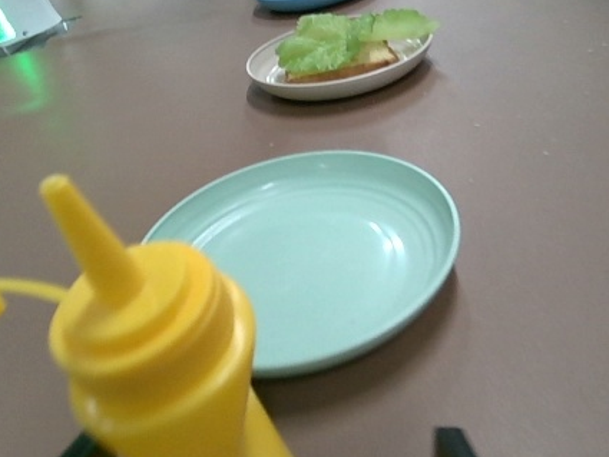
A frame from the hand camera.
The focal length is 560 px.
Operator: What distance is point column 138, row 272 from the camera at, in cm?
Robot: 11.2 cm.
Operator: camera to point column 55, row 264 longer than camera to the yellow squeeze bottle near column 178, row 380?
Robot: Yes.
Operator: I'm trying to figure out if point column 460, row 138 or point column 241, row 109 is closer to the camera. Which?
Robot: Point column 460, row 138.
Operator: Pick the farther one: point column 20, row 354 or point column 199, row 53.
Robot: Point column 199, row 53.
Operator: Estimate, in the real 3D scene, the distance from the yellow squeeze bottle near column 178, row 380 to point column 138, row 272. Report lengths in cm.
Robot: 2.3 cm.
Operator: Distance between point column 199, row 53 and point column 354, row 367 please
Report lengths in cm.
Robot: 59.2 cm.
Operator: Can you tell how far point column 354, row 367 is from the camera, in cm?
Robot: 27.6 cm.
